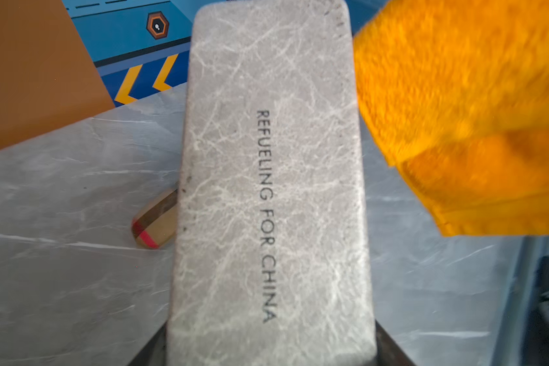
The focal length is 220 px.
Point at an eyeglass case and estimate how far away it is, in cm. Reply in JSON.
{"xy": [270, 201], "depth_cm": 7.7}
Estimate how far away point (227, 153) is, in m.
0.081
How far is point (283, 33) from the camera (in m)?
0.092
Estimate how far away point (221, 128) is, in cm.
8.4
